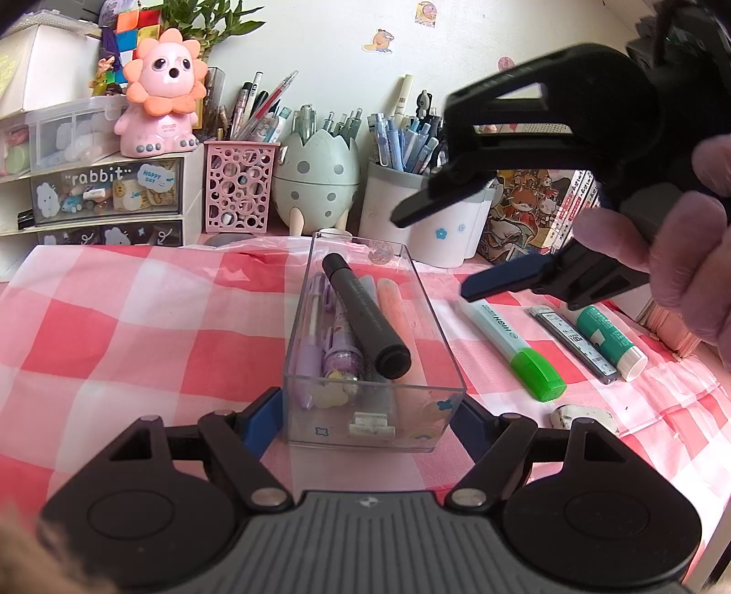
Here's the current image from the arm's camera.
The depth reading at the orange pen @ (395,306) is 231 millimeters.
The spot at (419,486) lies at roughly 136 millimeters from the camera.
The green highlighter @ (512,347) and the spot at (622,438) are 108 millimeters apart.
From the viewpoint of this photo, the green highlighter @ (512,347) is 227 millimeters away.
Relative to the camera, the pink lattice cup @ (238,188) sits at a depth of 310 millimeters.
